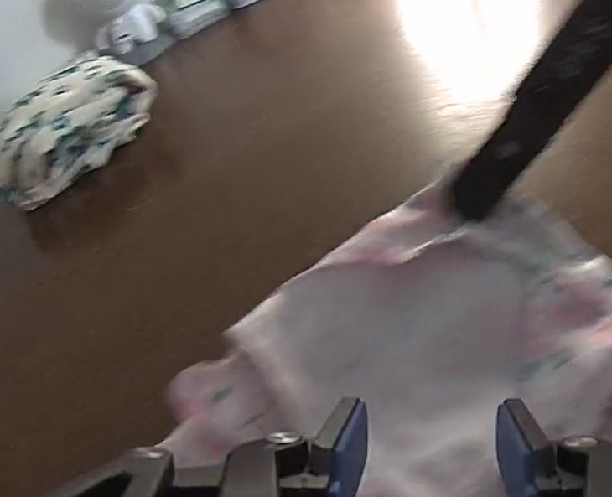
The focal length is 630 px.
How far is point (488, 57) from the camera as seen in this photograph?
1.300 feet

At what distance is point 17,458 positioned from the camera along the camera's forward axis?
0.936 ft

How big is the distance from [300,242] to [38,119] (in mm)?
258

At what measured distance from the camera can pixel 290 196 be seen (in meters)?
0.354

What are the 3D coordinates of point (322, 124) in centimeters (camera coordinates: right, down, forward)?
(0.9, -8.0, 40.0)

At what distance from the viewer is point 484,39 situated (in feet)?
1.365

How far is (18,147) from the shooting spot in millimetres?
438

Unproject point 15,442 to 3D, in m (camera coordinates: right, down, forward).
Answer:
(-0.158, 0.098, 0.294)

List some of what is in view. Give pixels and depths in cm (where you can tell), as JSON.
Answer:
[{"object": "pink floral garment", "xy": [459, 323]}, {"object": "dark wooden table", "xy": [98, 297], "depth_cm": 35.4}]

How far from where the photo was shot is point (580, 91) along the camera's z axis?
155 millimetres

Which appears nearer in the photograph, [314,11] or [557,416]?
[557,416]

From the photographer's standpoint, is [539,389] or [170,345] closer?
[539,389]

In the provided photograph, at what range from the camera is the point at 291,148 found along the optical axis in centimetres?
39.3

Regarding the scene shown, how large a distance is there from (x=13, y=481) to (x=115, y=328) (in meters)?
0.100

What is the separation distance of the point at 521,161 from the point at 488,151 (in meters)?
0.012

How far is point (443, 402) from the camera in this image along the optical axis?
15.9cm

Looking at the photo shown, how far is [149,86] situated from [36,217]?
135 millimetres
